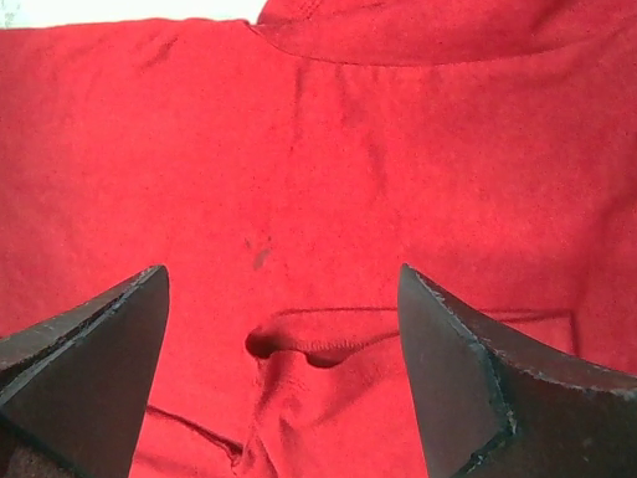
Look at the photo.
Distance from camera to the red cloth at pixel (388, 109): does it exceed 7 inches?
Yes.
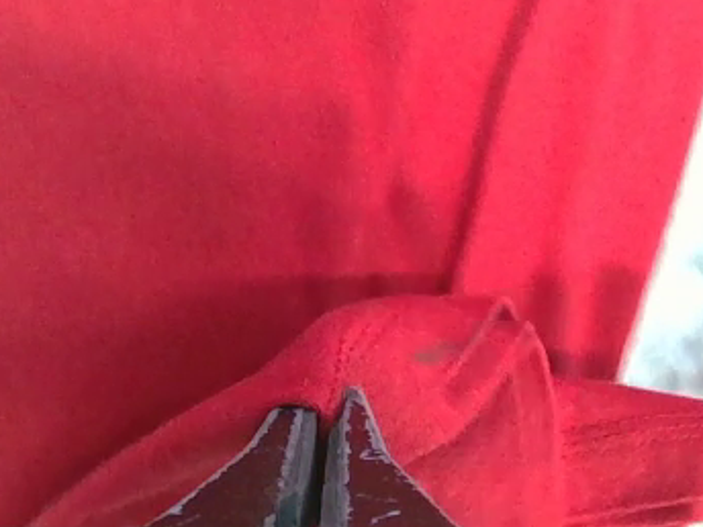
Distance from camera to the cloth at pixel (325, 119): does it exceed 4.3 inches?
Yes.
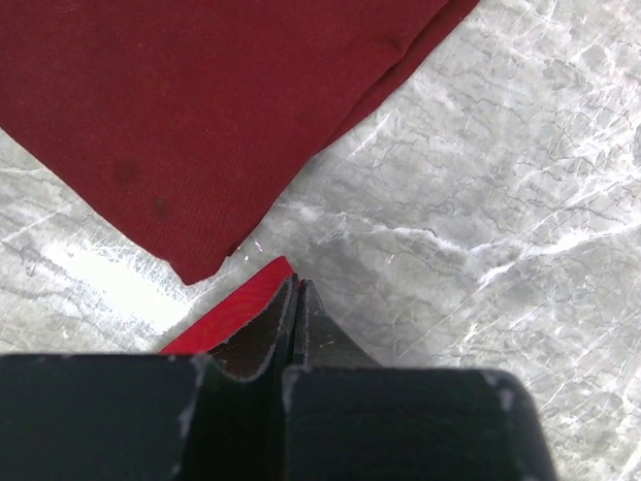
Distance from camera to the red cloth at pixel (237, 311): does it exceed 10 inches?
No.
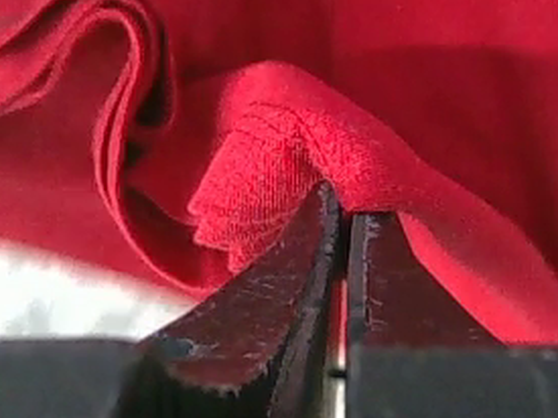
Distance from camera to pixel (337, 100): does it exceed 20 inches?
No.
